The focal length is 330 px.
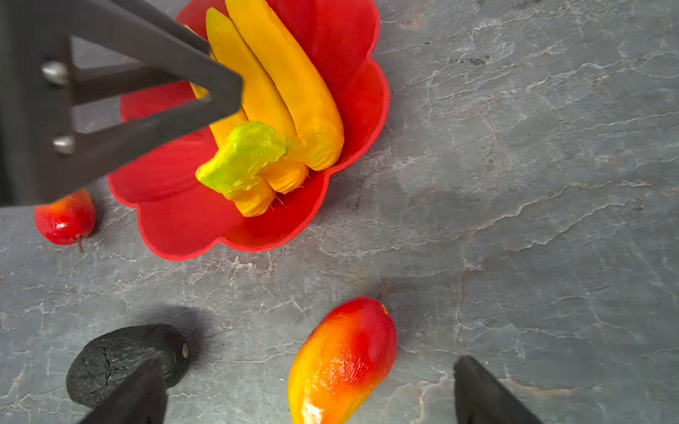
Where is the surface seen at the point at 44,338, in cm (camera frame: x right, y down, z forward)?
(-28.8, 11.5, 30.7)

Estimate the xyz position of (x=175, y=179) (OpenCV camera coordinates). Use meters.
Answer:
(-0.151, -0.028, 0.291)

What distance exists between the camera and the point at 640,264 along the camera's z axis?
20.9 cm

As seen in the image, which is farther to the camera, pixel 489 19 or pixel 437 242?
pixel 489 19

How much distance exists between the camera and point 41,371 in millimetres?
298

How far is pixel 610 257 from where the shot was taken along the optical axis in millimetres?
213

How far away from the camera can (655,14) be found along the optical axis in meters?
0.242

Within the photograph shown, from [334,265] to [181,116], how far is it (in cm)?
15.9

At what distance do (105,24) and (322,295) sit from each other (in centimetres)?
20.2

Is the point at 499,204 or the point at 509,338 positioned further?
the point at 499,204

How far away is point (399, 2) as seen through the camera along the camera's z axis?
0.300m

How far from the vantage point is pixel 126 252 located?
1.010ft

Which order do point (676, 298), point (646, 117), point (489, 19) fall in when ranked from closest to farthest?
point (676, 298) → point (646, 117) → point (489, 19)

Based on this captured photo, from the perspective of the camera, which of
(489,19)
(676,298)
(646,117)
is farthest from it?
(489,19)

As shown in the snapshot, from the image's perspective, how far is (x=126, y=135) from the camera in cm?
11.1

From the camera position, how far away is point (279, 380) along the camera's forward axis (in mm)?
242

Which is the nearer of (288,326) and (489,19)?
(288,326)

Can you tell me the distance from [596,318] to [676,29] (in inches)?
7.49

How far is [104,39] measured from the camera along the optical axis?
88 mm

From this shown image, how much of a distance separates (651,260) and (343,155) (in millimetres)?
184

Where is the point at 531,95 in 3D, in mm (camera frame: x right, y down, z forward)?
(136, -80, 249)

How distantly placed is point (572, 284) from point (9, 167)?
0.269m

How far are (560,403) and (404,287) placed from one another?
0.318 ft
